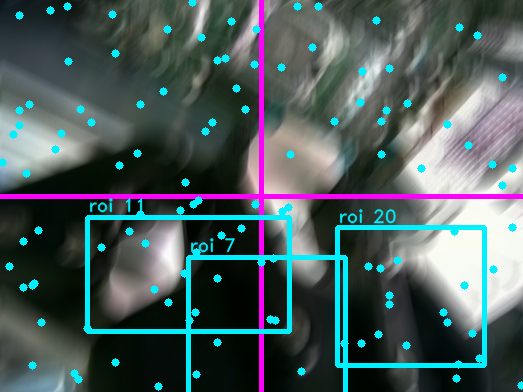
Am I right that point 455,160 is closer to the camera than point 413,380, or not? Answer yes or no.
no
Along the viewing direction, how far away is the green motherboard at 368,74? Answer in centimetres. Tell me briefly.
32.5 centimetres or so.
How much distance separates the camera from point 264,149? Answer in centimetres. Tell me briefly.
Maybe 13.7 centimetres.
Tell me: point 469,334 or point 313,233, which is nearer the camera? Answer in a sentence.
I'd say point 469,334.
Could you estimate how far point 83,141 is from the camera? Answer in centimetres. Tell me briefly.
20.5 centimetres.
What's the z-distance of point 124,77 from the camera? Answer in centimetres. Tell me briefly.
Around 32.3 centimetres.
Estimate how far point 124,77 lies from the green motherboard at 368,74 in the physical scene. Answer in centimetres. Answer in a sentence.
That's roughly 24.5 centimetres.
